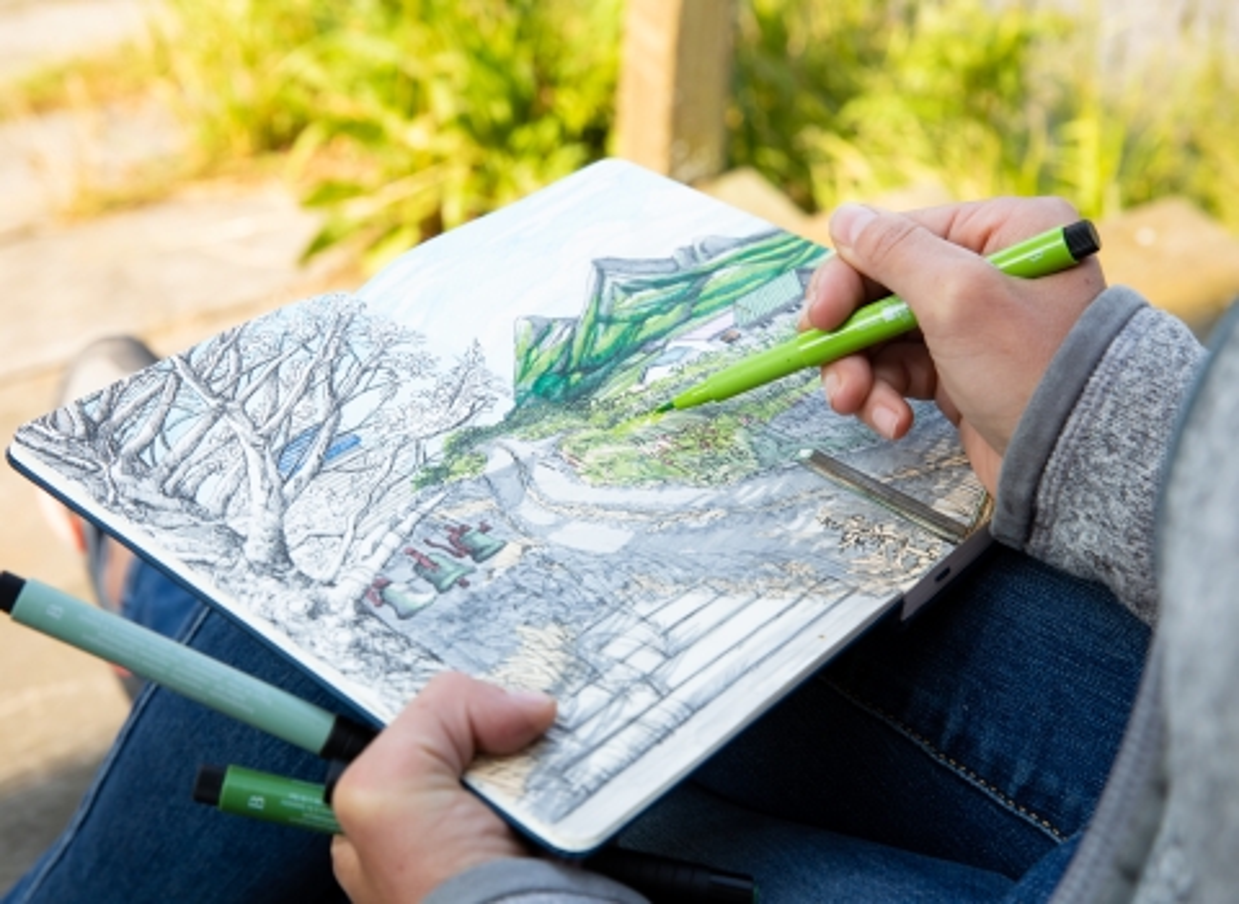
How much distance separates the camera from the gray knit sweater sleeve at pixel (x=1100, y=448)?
About 51.2 cm

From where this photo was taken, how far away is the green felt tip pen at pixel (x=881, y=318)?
About 57.3 cm

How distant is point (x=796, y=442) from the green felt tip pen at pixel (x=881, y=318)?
About 4.4 cm

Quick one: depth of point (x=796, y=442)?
About 57.2 cm

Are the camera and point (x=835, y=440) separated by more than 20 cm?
Yes

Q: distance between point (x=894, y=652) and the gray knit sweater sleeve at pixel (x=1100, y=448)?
About 9.2 cm

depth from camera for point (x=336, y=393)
About 56.9 cm

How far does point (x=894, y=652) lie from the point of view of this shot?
About 56.5 cm

